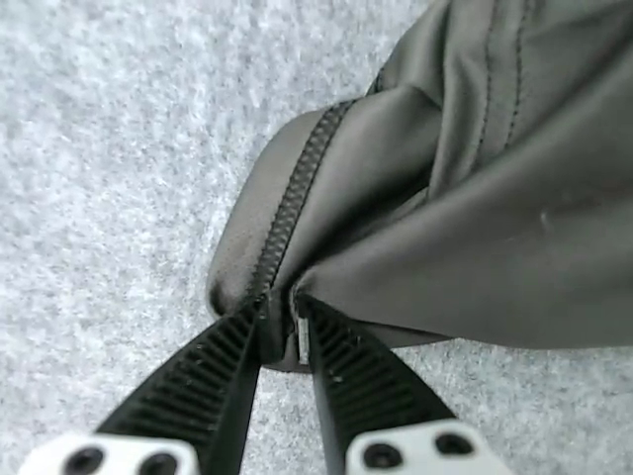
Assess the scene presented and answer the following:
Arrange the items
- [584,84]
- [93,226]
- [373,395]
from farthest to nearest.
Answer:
[93,226] → [584,84] → [373,395]

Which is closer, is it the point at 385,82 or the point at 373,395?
the point at 373,395

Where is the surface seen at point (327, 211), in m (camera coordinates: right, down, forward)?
(0.007, -0.006, 0.126)

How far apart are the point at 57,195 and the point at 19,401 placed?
7.8 centimetres

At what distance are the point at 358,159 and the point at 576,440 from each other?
0.122m

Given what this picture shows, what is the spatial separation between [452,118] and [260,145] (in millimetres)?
56

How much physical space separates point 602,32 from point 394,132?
0.058 metres

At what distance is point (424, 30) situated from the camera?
119 millimetres

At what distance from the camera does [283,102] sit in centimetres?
13.4

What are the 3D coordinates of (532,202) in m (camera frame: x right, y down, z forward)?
(0.063, -0.008, 0.125)

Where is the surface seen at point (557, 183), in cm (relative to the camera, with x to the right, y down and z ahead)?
(6.9, -1.3, 12.3)

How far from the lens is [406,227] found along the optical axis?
12.7 centimetres

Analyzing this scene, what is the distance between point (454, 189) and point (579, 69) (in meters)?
0.043

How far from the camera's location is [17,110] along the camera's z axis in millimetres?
140

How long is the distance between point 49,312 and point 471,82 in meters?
0.151

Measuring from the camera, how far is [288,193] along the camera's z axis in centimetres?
12.8

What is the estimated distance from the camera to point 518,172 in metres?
0.121

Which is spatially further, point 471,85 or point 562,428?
point 562,428

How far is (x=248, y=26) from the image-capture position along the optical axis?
0.427ft

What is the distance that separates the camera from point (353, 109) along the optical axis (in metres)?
0.125

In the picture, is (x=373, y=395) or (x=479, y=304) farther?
(x=479, y=304)

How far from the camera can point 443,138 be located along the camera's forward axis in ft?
0.400

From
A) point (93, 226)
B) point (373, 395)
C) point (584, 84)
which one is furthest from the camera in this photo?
point (93, 226)
